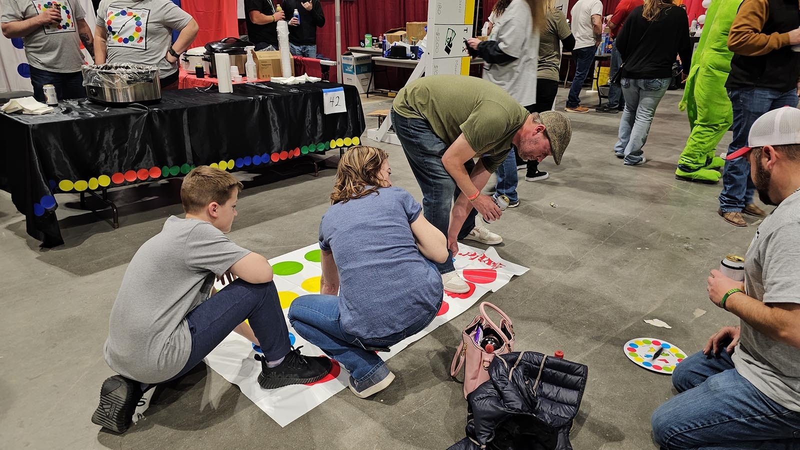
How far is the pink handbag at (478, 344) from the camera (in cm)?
191.8
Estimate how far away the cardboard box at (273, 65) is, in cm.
459.0
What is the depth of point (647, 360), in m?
2.19
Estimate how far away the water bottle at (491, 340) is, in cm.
195.6
